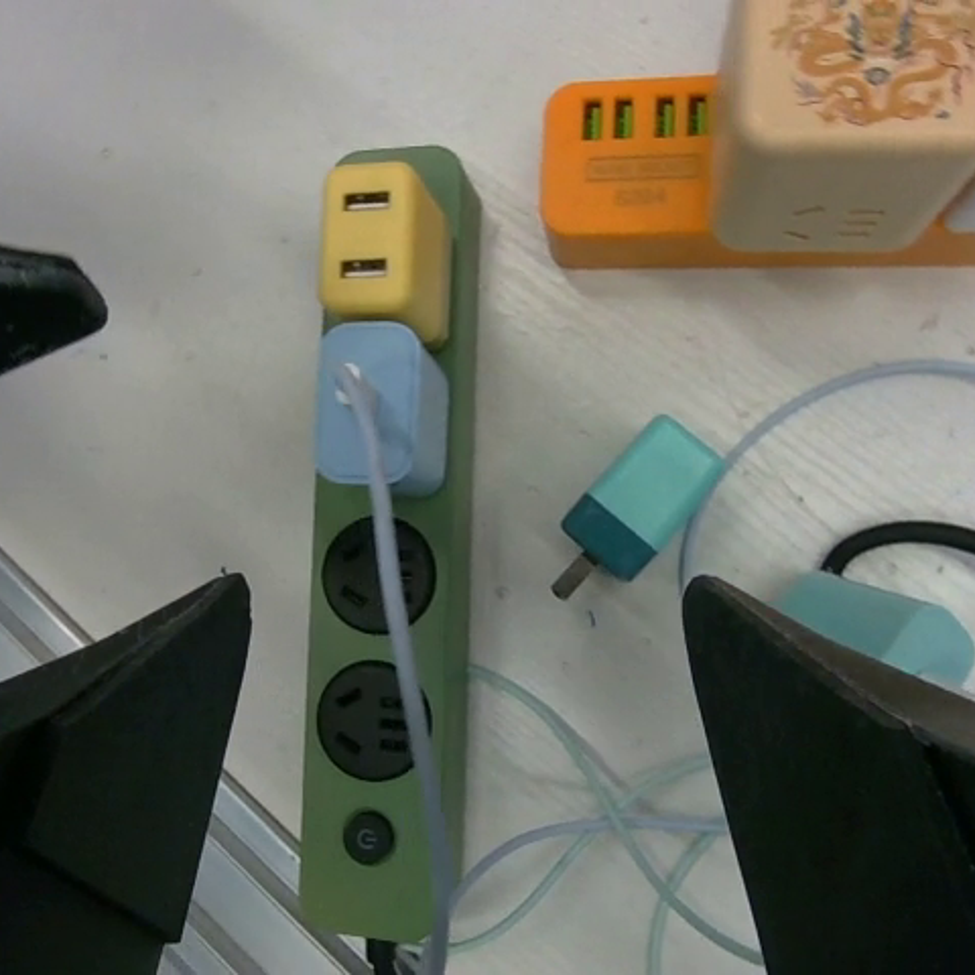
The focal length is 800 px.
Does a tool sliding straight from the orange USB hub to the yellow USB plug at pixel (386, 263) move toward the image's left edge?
yes
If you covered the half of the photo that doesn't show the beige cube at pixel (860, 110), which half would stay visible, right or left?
right
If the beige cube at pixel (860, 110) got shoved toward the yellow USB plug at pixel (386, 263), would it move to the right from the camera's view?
no
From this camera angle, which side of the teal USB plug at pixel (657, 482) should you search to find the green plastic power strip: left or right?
left
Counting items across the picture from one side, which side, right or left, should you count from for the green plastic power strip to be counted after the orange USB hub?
right
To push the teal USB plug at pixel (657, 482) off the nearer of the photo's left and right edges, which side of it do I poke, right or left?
left
